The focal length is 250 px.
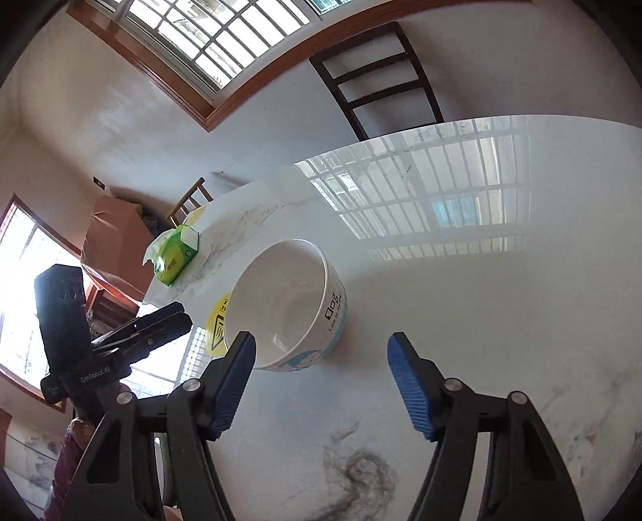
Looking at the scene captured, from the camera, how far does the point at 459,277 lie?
176 millimetres

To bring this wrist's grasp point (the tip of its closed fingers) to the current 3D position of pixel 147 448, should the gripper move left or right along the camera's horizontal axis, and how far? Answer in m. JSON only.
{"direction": "left", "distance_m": 0.060}

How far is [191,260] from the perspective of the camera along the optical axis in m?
0.54

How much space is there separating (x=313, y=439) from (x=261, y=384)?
0.09 meters

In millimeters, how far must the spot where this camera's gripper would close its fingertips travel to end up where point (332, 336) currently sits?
47

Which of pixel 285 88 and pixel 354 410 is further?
pixel 285 88

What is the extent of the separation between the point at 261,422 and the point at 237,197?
50.3 cm

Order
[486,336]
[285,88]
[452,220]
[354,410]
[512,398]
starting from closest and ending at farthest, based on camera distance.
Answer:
[512,398], [486,336], [354,410], [452,220], [285,88]

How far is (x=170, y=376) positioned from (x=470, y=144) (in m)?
0.58

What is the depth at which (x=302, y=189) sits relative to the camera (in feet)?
1.27

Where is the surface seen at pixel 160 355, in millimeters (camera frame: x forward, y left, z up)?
(416, 334, -174)

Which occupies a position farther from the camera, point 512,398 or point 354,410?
point 354,410

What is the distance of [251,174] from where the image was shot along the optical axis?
1.33 meters

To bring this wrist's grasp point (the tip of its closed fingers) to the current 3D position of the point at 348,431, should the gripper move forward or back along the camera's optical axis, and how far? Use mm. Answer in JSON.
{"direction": "forward", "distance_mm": 35}

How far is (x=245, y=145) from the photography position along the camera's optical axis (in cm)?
114.1

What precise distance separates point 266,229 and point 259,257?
0.544 feet

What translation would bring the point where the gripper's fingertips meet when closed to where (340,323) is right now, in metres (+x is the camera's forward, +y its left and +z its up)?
(0.051, -0.014, -0.001)

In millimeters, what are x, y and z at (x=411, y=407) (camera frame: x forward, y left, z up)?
(80, -35, -52)

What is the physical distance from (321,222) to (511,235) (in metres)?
0.23

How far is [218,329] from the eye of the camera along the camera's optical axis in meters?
0.33

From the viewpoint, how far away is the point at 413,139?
0.968ft

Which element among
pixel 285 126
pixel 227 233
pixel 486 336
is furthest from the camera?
pixel 285 126

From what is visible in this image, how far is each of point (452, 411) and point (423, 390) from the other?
0.047 ft

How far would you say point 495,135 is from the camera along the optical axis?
0.21m

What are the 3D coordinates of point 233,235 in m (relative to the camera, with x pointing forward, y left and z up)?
(0.459, 0.171, 0.074)

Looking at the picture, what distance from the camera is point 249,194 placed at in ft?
1.70

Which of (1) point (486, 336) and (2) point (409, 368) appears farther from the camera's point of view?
(1) point (486, 336)
